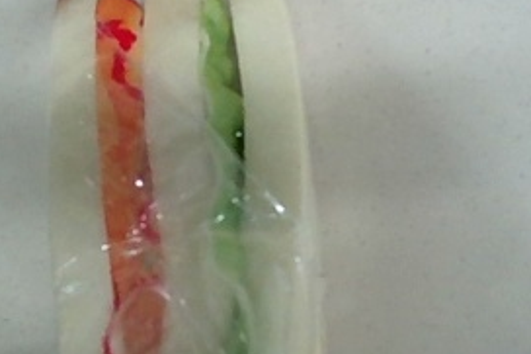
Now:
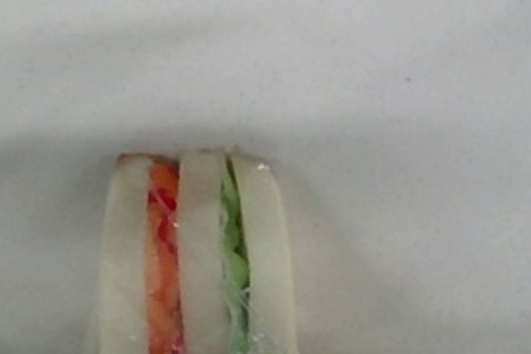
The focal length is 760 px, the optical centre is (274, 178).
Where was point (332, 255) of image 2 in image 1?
[367, 82]
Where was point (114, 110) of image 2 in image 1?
out of view
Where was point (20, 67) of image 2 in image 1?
out of view
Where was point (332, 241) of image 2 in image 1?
[364, 63]
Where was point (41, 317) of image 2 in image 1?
[20, 219]
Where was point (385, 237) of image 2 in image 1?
[433, 47]
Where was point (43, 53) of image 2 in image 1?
out of view
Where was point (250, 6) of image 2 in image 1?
out of view
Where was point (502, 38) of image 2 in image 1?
out of view
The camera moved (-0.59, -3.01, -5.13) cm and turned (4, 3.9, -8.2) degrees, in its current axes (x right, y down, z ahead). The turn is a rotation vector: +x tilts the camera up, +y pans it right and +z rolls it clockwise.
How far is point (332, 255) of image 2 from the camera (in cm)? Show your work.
In image 1: (367, 82)
Lens distortion: small
With the camera's turn undone = (367, 82) rotated by (-4, -3.9, 8.2) degrees = (323, 146)
Shift in y = 146 − 255 = -109 px
Pixels from centre = 146 − 178 = -32 px
Depth = (focal length × move down − pixels from centre × move ahead) ÷ shift = (760 × (-3.01) − (-32) × (-5.13)) ÷ (-109) = (-2287.6 − 164.16) ÷ (-109) = -2451.76 ÷ (-109) = 22.5 cm
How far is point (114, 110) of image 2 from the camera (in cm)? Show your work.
In image 1: out of view, so can't triangulate
Depth by eye ≈ 22.2 cm
